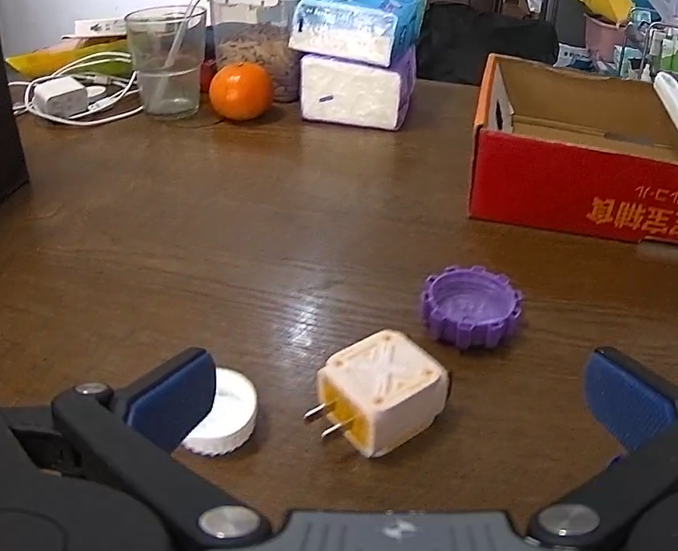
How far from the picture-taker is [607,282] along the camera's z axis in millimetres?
355

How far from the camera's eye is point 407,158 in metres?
0.50

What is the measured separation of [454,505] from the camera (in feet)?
0.75

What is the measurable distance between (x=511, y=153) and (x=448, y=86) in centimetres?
33.3

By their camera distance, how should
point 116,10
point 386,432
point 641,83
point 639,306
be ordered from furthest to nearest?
point 116,10 > point 641,83 > point 639,306 > point 386,432

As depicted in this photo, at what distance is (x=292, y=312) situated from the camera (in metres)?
0.33

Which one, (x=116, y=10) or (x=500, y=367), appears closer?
(x=500, y=367)

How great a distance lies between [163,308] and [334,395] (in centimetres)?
13.3

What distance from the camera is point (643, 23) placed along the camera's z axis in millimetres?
1919

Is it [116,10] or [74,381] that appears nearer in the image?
[74,381]

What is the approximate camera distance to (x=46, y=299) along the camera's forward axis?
0.33 meters

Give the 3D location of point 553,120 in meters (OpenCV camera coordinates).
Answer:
(0.226, -0.162, 0.569)

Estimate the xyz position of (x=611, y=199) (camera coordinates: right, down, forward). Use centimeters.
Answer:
(19.1, -5.1, 37.4)

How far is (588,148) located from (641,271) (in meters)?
0.09

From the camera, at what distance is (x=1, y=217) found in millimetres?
408

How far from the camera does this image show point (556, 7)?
8.922 feet

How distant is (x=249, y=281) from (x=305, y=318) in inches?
1.92

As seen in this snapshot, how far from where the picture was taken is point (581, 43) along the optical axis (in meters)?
2.72

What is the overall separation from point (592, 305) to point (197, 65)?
441 millimetres

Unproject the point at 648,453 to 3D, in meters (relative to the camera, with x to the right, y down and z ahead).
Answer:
(0.043, 0.027, 0.072)

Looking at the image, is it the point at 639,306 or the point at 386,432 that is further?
the point at 639,306

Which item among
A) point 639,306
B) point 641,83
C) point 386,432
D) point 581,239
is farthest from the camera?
point 641,83

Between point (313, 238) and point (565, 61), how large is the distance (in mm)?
2799
